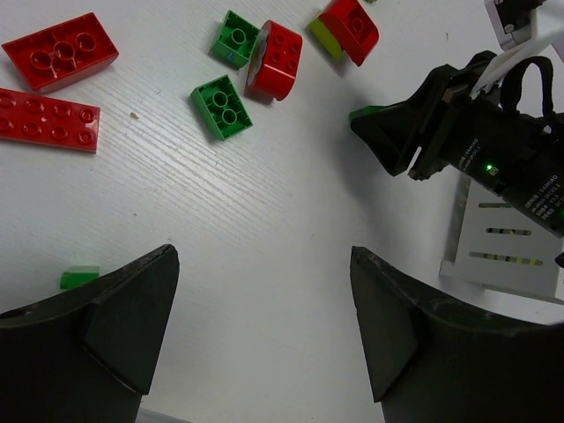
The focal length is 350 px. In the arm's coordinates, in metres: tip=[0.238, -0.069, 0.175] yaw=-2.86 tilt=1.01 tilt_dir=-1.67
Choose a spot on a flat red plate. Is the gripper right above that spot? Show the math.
Flat red plate: at (44, 120)
Spot straight below the gripper: (172, 237)
Offset right in the picture ≈ -0.092 m
Offset up in the picture ≈ 0.083 m
Picture right, in the arm's axes = (cos(yaw), sin(yaw)) = (cos(-2.86), sin(-2.86)) = (-0.961, -0.278)
Picture up, in the arm's axes = (-sin(yaw), cos(yaw)) = (0.278, -0.961)
Move = offset right × picture right + offset up × picture up = -0.092 × (-0.961, -0.278) + 0.083 × (0.278, -0.961) = (0.111, -0.054) m
Goal = tip + move = (0.238, -0.069) + (0.111, -0.054) = (0.349, -0.123) m
Distance to move = √(0.111² + (-0.054)²) = 0.123 m
Lined up (within 0.02 m)? 0.123 ≥ 0.02, so no
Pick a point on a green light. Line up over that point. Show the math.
Green light: at (487, 167)
Spot straight below the gripper: (172, 237)
Offset right in the picture ≈ 0.205 m
Offset up in the picture ≈ 0.055 m
Picture right, in the arm's axes = (cos(yaw), sin(yaw)) = (cos(-2.86), sin(-2.86)) = (-0.961, -0.278)
Picture up, in the arm's axes = (-sin(yaw), cos(yaw)) = (0.278, -0.961)
Move = offset right × picture right + offset up × picture up = 0.205 × (-0.961, -0.278) + 0.055 × (0.278, -0.961) = (-0.182, -0.110) m
Goal = tip + move = (0.238, -0.069) + (-0.182, -0.110) = (0.056, -0.179) m
Distance to move = √((-0.182)² + (-0.110)²) = 0.213 m
Lined up to begin with (within 0.02 m)? 0.213 ≥ 0.02, so no
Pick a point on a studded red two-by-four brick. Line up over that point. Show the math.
Studded red two-by-four brick: at (61, 52)
Spot straight below the gripper: (172, 237)
Offset right in the picture ≈ -0.083 m
Offset up in the picture ≈ 0.131 m
Picture right, in the arm's axes = (cos(yaw), sin(yaw)) = (cos(-2.86), sin(-2.86)) = (-0.961, -0.278)
Picture up, in the arm's axes = (-sin(yaw), cos(yaw)) = (0.278, -0.961)
Move = offset right × picture right + offset up × picture up = -0.083 × (-0.961, -0.278) + 0.131 × (0.278, -0.961) = (0.116, -0.103) m
Goal = tip + move = (0.238, -0.069) + (0.116, -0.103) = (0.354, -0.172) m
Distance to move = √(0.116² + (-0.103)²) = 0.155 m
Lined up to begin with (within 0.02 m)? 0.155 ≥ 0.02, so no
